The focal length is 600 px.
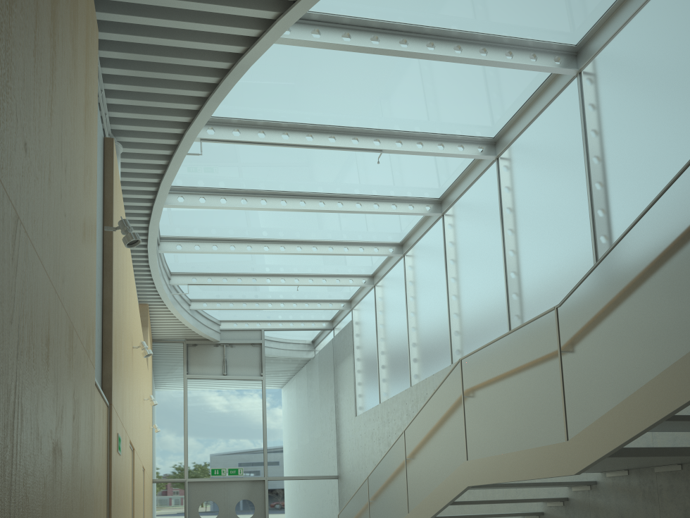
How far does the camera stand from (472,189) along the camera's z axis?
9.60 meters

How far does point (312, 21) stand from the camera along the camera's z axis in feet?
21.7

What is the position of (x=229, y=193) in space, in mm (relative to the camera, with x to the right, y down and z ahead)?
(-1717, -913, 9538)

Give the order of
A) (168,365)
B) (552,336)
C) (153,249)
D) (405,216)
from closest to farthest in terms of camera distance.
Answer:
(552,336), (153,249), (405,216), (168,365)

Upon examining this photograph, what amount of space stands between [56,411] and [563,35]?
6.73 meters

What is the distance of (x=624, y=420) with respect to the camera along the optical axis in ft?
11.9

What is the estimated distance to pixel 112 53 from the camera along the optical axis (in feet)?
19.6

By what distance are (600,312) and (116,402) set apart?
359 cm

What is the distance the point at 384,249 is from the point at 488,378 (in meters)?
6.74

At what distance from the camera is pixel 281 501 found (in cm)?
1424

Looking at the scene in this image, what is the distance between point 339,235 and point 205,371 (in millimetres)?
5992

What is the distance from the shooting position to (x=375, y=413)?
12.6 metres

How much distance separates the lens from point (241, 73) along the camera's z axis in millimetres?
6340

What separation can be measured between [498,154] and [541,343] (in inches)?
187

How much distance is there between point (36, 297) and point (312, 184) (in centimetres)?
777

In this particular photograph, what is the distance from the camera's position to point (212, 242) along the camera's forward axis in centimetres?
1100

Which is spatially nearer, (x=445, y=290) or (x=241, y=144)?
(x=241, y=144)

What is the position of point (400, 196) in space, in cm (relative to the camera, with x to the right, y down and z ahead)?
(88, -92, 1026)

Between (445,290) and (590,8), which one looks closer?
(590,8)

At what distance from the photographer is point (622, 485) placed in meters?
5.55

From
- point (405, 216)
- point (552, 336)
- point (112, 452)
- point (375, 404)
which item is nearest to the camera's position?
point (112, 452)

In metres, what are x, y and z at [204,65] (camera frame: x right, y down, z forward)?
(-1.29, -1.68, 6.24)

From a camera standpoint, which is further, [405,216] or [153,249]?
[405,216]
